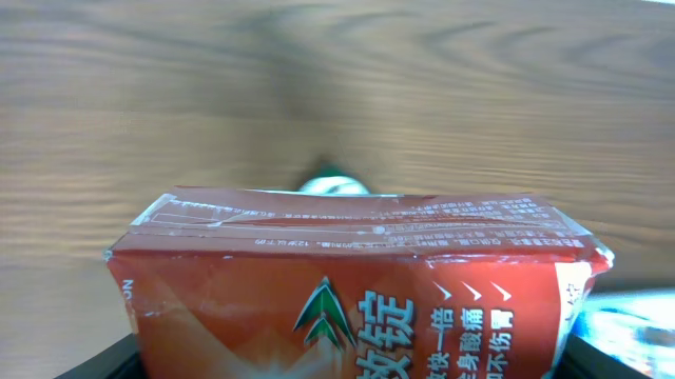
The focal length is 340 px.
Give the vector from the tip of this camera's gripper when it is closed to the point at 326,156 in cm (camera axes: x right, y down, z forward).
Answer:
(-1.3, -6.9, 25.4)

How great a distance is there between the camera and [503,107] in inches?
15.73

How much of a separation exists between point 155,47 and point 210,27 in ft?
0.195

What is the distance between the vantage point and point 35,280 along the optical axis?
282mm

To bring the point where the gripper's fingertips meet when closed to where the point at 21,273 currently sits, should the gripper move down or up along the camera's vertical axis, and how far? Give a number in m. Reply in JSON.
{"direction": "down", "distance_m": 0.035}

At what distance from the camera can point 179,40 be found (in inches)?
13.88

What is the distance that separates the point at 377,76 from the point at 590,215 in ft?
0.947

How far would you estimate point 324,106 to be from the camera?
362 millimetres

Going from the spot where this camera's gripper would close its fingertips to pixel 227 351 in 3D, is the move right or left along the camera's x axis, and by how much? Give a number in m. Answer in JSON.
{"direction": "left", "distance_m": 0.019}

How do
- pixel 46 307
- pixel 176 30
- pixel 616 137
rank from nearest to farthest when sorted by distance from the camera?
1. pixel 46 307
2. pixel 176 30
3. pixel 616 137

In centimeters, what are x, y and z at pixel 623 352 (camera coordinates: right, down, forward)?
(26.3, 15.0, 31.5)

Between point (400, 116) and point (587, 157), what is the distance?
0.235 meters

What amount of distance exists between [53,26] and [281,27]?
222mm

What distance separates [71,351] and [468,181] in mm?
395

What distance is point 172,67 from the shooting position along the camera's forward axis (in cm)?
34.5

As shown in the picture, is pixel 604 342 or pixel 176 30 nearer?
pixel 604 342

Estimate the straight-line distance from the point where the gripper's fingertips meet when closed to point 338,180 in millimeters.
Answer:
226

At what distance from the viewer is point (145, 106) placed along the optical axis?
33.1 centimetres

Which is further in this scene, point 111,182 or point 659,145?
point 659,145

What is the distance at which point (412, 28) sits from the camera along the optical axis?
40.4 cm

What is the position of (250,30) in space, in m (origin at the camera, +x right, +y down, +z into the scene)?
(-0.097, -0.174, 0.369)

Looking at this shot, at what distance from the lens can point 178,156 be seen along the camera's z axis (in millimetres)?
325

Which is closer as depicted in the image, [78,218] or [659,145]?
[78,218]

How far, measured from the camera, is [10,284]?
0.278 metres

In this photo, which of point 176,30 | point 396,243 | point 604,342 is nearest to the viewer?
point 396,243

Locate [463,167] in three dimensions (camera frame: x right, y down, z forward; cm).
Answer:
(13.4, -2.5, 37.2)

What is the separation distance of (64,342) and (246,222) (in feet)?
1.029
